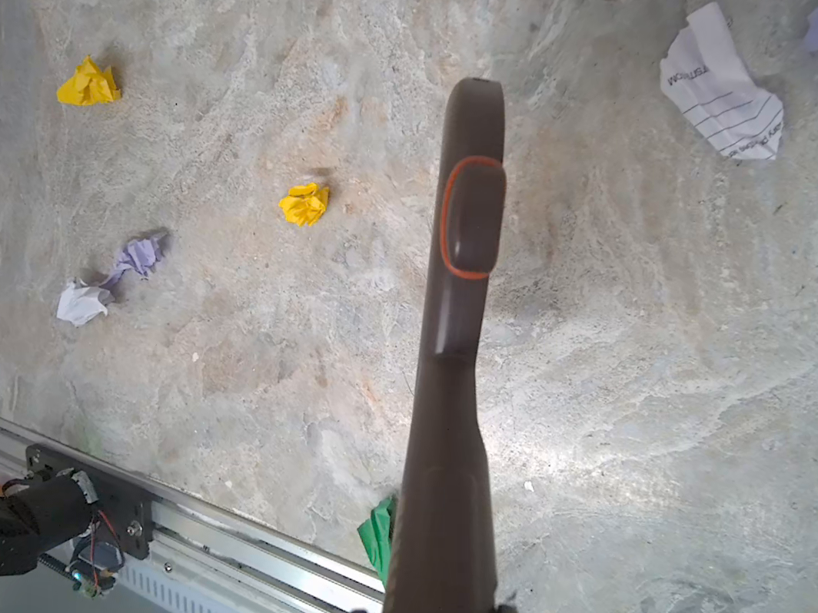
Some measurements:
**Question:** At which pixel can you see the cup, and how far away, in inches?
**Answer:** not visible

